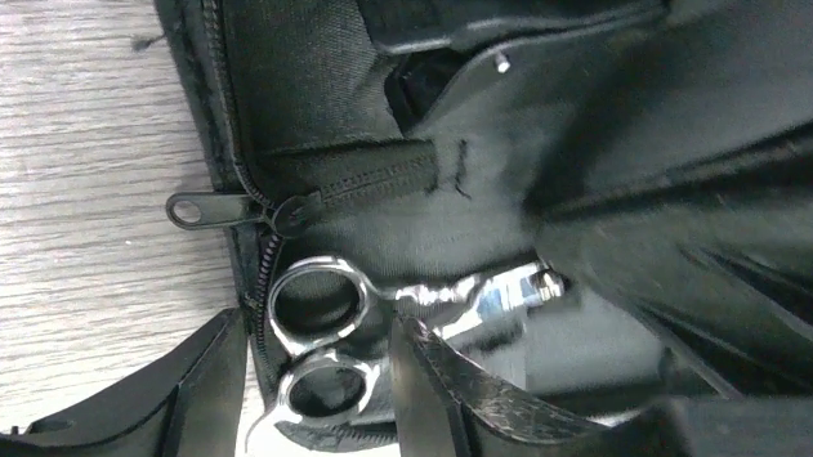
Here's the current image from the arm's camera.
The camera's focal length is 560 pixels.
Q1. gripper axis vs the zip case at x=320, y=49: inside 3 cm? Answer yes or no.
A1. No

Q2. How far in the gripper's pointing direction does the zip case at x=320, y=49 lie beyond the fingertips? No need to be exact.
A2. 3 cm

